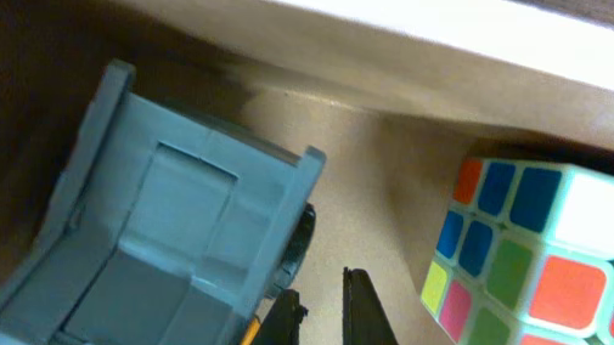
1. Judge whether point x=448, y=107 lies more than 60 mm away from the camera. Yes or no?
yes
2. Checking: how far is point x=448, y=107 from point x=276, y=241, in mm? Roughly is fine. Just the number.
54
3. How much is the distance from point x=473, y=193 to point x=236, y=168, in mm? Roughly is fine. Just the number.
85
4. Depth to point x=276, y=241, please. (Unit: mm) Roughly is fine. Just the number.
84
